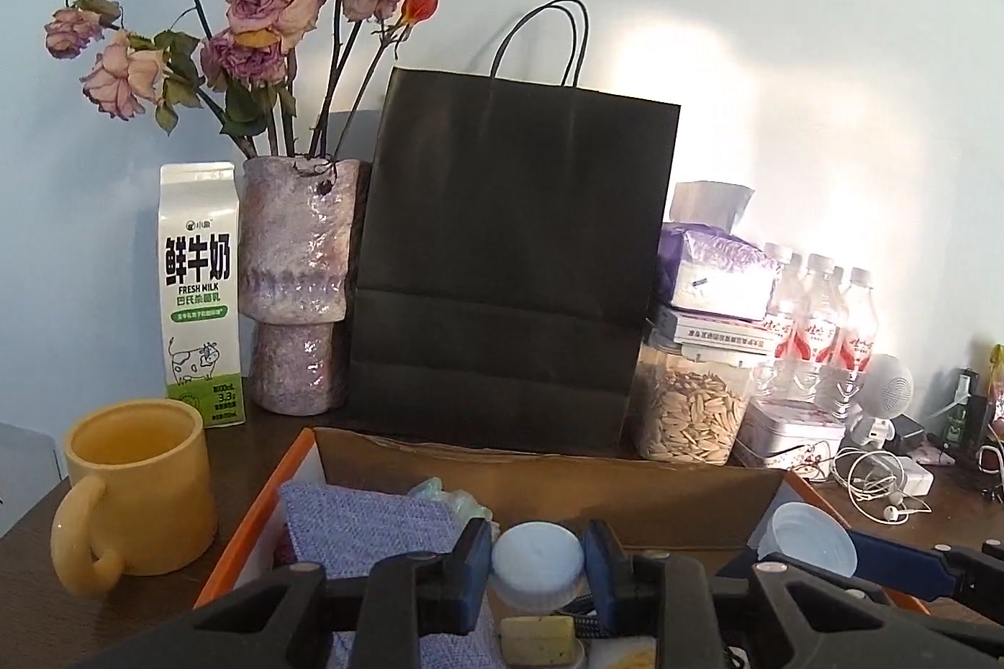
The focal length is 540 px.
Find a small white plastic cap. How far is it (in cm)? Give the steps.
Location: (538, 557)
Endpoints: (537, 521), (537, 614)
Size in pixels = 614 − 521 = 93 px
Real size ≈ 2.3 cm
Distance from the camera = focal length × real size ÷ size in pixels = 540 × 2.3 ÷ 93 = 13.4 cm
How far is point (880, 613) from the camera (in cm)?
7.0
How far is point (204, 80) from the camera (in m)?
0.367
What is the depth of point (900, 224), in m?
0.558
